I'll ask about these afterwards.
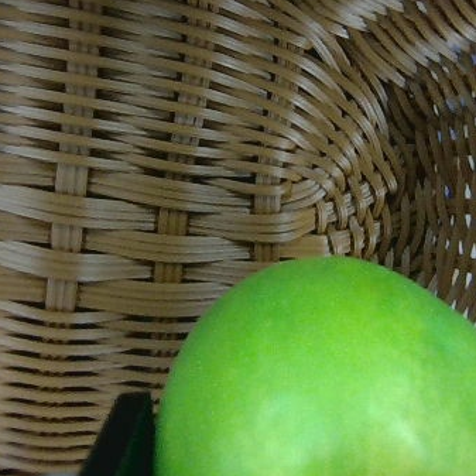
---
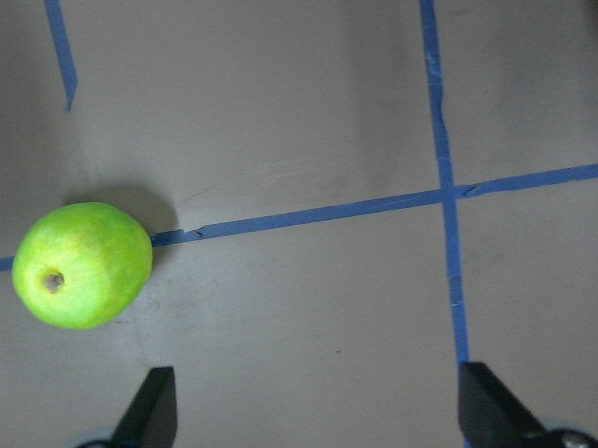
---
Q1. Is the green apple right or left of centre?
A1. Left

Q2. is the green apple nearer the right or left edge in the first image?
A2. Right

